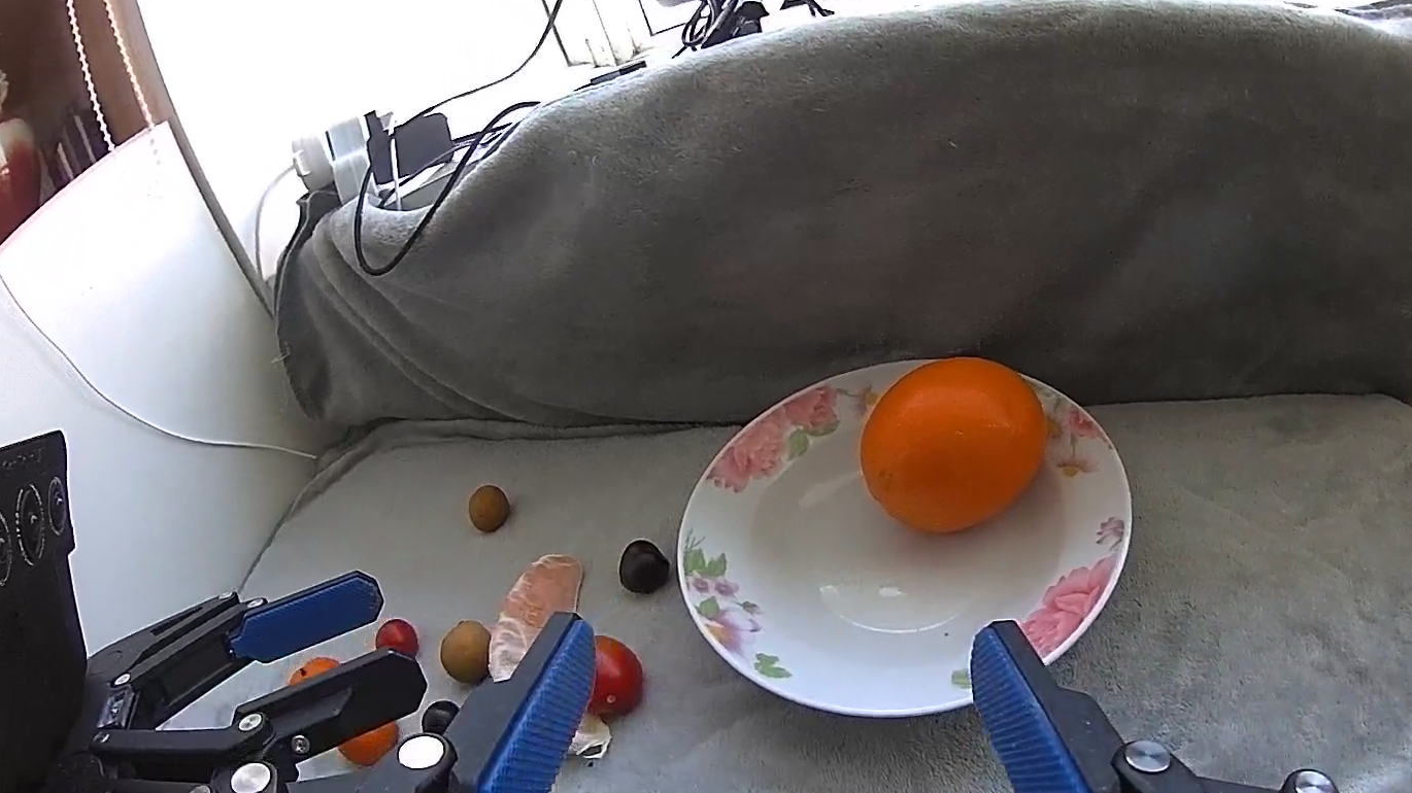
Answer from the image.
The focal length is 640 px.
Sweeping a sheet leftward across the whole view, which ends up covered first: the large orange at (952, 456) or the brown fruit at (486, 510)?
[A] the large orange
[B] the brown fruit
A
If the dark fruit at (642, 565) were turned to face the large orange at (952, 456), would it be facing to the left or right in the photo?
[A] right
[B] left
A
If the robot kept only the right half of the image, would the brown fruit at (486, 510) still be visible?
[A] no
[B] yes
A
